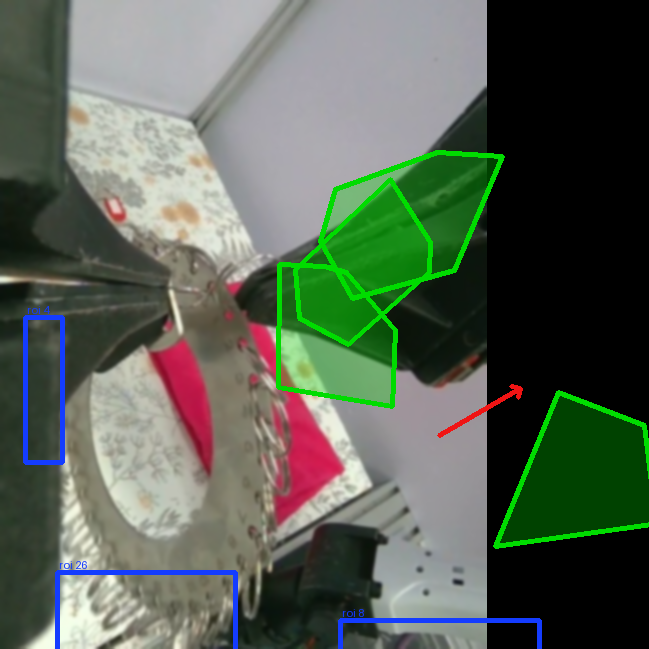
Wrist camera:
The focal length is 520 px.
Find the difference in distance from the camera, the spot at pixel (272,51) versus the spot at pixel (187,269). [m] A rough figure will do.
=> about 0.72 metres
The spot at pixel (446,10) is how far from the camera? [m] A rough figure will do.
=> about 0.69 metres
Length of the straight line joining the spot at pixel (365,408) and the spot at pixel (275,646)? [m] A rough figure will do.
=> about 0.39 metres
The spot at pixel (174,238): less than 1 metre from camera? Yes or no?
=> yes
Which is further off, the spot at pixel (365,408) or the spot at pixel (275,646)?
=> the spot at pixel (365,408)
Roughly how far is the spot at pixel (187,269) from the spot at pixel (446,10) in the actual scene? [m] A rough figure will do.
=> about 0.73 metres
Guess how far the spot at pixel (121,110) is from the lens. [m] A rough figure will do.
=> about 0.83 metres
